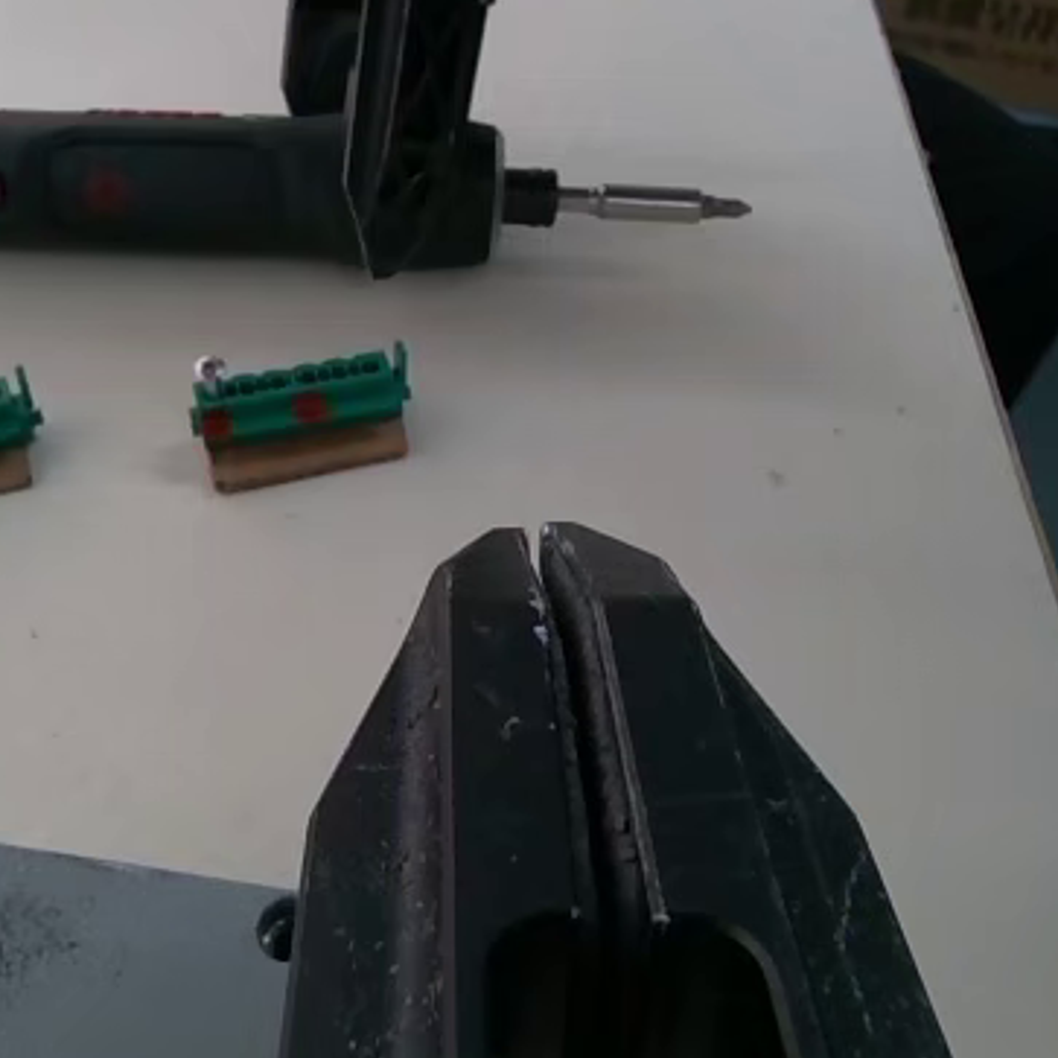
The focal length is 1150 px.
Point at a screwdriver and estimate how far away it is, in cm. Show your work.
Pixel: (118, 182)
Opposite edges: (283, 253), (289, 117)
Apparent size = sqrt((289 - 283)**2 + (253 - 117)**2) = 136 px
Physical size ~ 3.3 cm
Depth = focal length * physical size / apparent size = 1150 * 3.3 / 136 = 27.9 cm
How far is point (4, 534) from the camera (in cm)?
24.1
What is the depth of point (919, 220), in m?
0.338
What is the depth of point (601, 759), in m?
0.066
